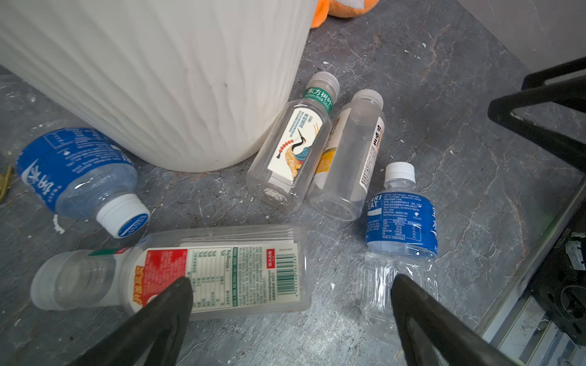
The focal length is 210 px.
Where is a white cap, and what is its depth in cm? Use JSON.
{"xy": [123, 215], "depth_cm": 16.7}
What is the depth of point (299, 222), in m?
0.234
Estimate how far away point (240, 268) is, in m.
0.147
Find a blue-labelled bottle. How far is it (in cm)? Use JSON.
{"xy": [78, 170], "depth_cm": 15.7}
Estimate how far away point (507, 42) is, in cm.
43.1
